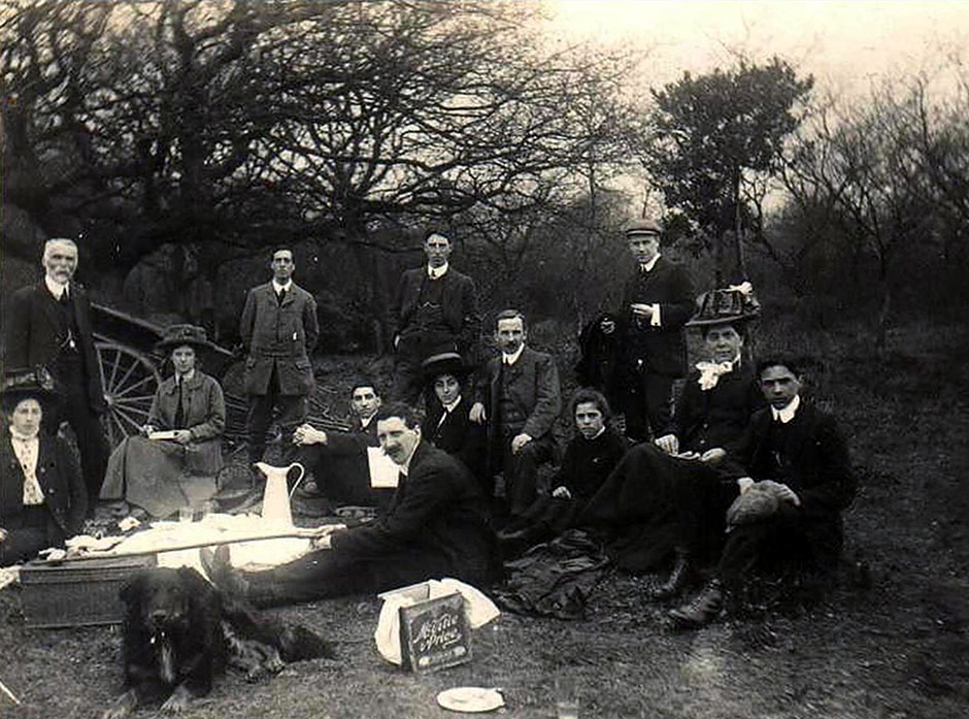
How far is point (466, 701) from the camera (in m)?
2.963
